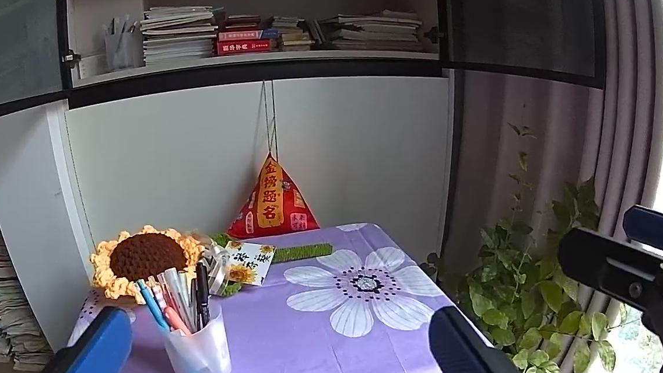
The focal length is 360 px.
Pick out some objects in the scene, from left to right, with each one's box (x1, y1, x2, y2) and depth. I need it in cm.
1. crocheted sunflower: [90, 225, 204, 304], 53.5 cm
2. paper stack: [140, 6, 218, 66], 77.7 cm
3. pen: [196, 261, 210, 329], 39.0 cm
4. book: [218, 39, 273, 55], 80.1 cm
5. red triangular hanging pouch: [228, 155, 318, 239], 78.8 cm
6. paper stack: [320, 11, 425, 51], 94.8 cm

